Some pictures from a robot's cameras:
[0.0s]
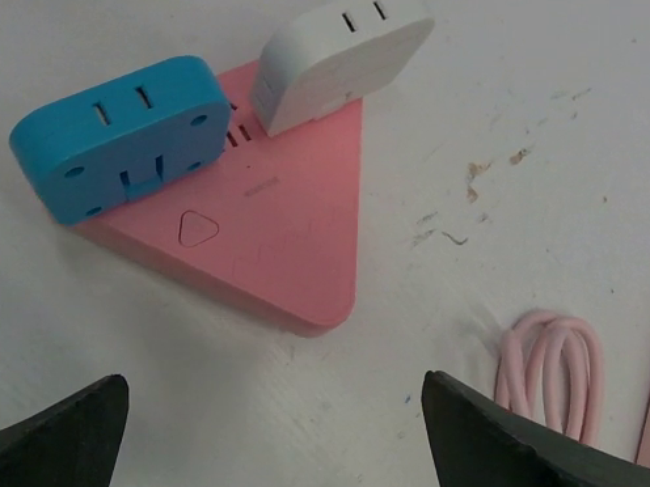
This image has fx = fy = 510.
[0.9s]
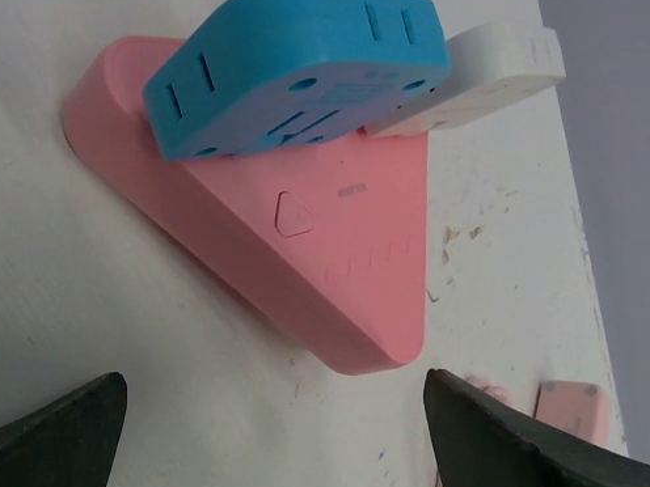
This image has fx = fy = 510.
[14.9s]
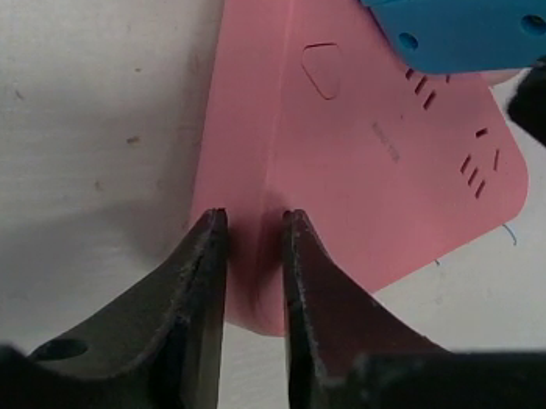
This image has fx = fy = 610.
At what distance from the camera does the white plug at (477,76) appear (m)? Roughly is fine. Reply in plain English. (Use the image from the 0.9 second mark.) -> The white plug at (477,76) is at a depth of 0.14 metres.
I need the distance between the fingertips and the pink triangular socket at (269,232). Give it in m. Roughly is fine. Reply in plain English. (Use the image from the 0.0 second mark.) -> Distance from the fingertips to the pink triangular socket at (269,232): 0.08 metres.
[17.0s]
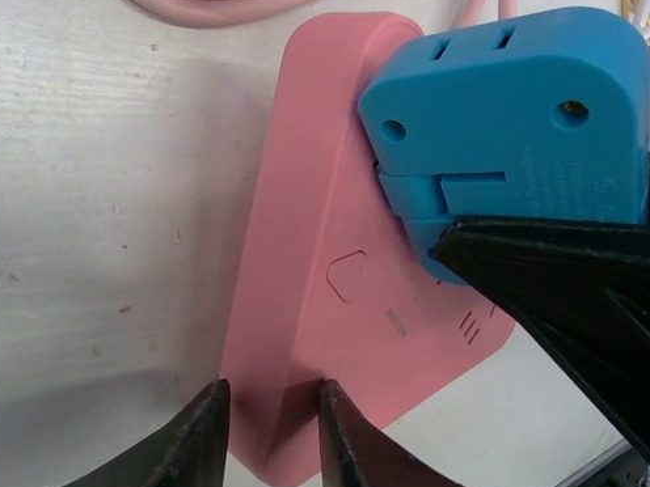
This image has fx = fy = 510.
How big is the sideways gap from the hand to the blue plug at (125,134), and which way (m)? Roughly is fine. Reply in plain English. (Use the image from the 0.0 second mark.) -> Taken left-right from the claw, the blue plug at (125,134) is located 0.04 metres to the left.
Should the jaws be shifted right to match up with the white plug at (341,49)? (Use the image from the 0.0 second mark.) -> Yes.
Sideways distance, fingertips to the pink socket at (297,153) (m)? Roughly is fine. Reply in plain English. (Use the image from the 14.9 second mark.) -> The off-center distance of the pink socket at (297,153) from the gripper centerline is 0.01 metres to the right.
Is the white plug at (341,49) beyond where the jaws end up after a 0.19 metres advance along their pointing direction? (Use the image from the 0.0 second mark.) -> No.
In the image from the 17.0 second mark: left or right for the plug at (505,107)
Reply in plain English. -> Relative to my fingers, the plug at (505,107) is on my right.
